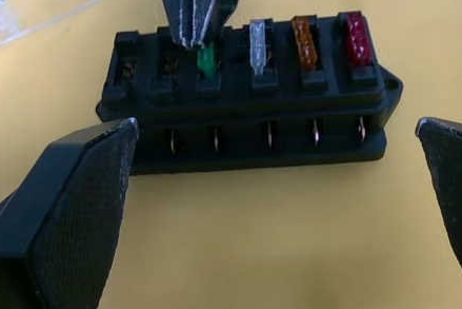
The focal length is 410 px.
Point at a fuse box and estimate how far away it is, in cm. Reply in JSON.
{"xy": [295, 93], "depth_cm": 12.6}
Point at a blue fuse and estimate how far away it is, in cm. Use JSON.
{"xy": [257, 25], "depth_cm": 13.1}
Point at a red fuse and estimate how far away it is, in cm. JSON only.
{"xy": [299, 22], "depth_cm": 13.6}
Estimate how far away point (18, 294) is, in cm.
5.7
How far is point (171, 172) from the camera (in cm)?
14.4
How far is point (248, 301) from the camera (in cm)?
11.6
